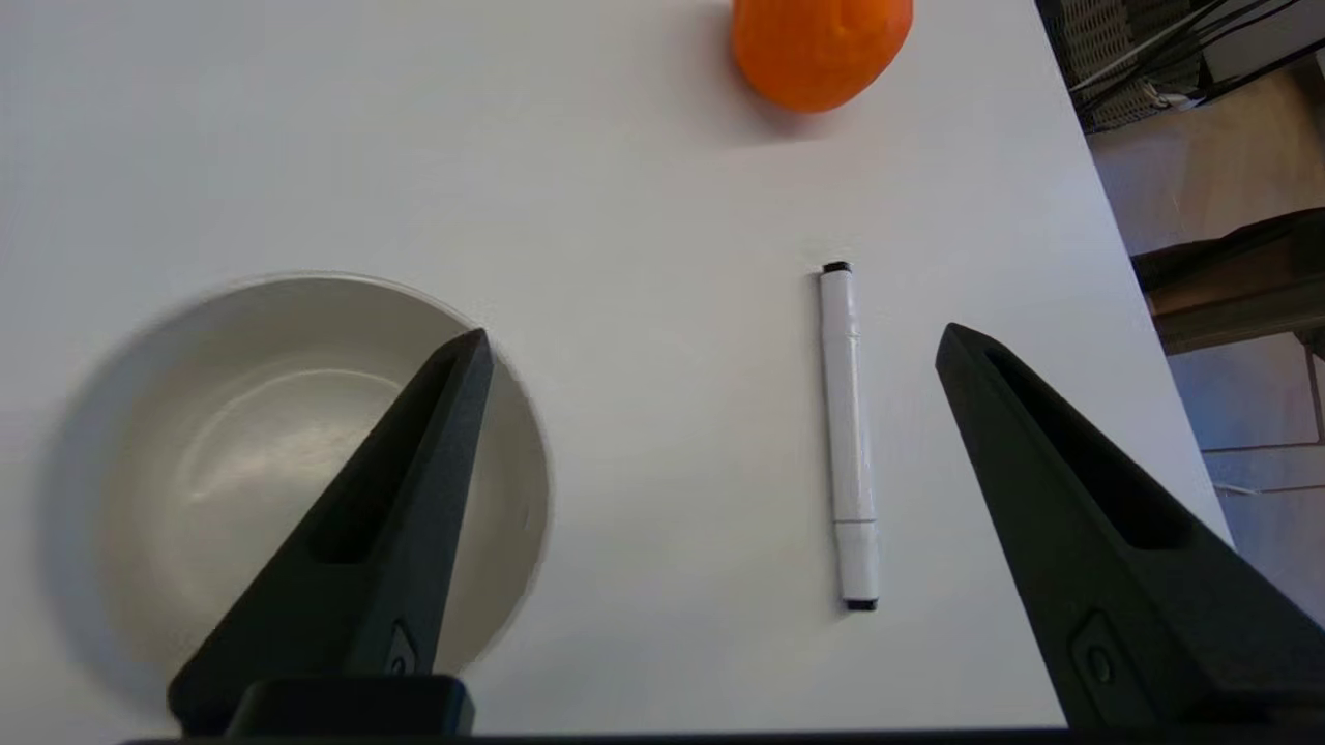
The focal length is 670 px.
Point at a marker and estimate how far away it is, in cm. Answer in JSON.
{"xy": [848, 435], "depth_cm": 30.0}
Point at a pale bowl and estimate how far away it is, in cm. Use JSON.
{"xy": [206, 465], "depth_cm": 19.0}
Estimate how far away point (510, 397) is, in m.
0.188
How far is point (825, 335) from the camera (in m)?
0.310
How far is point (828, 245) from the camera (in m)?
0.325
